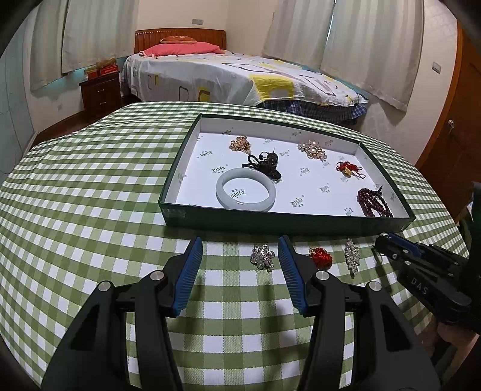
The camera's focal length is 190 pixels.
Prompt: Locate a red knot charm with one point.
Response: (x=321, y=257)

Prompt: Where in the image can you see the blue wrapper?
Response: I can't answer that: there isn't a blue wrapper in the photo.

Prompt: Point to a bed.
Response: (x=225, y=75)

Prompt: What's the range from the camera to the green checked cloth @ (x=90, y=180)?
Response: 7.9 inches

